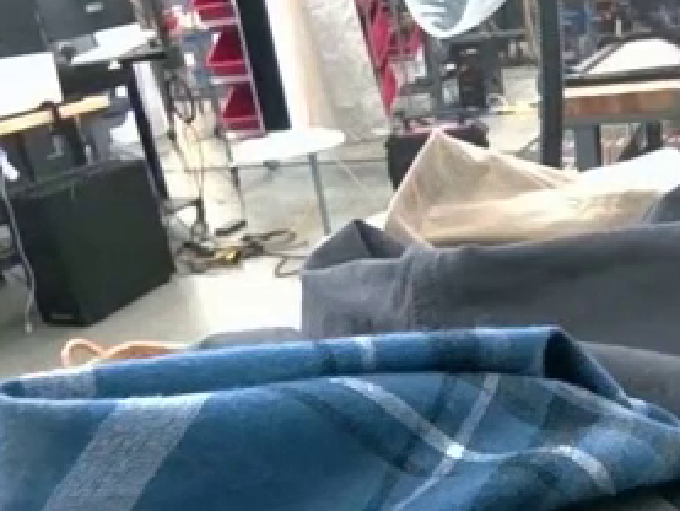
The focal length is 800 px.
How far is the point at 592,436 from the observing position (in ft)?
0.27

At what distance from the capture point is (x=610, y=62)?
2.02 metres

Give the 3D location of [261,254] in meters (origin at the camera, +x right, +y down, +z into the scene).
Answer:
(-0.348, 0.003, 3.833)

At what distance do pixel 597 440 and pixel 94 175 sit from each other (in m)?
3.65

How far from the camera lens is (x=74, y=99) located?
383.2cm

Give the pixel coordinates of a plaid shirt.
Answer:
(337,465)

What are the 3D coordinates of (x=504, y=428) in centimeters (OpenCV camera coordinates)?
(1.9, 2.0, 9.1)

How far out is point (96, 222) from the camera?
355.4 cm

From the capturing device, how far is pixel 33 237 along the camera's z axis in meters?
3.51

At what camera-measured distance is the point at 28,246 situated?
11.627 ft

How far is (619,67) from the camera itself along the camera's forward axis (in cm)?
195.7

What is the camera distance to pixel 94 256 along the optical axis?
3.54 m
